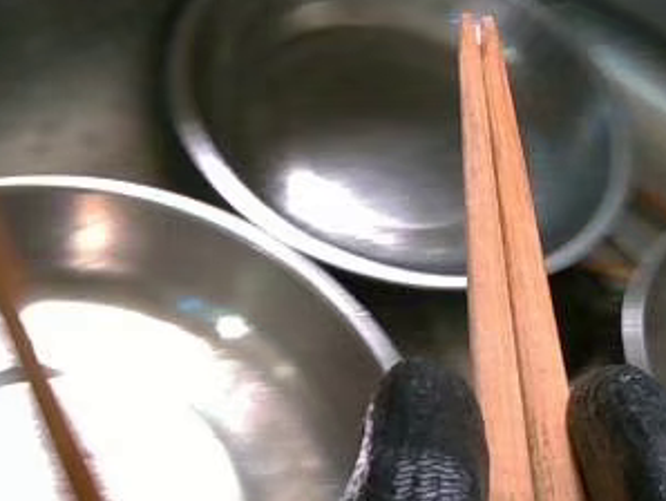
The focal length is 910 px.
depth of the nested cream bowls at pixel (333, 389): No nested cream bowls in this image.
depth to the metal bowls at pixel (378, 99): 0.399 m.
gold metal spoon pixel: No gold metal spoon visible.
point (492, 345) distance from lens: 0.113 m.
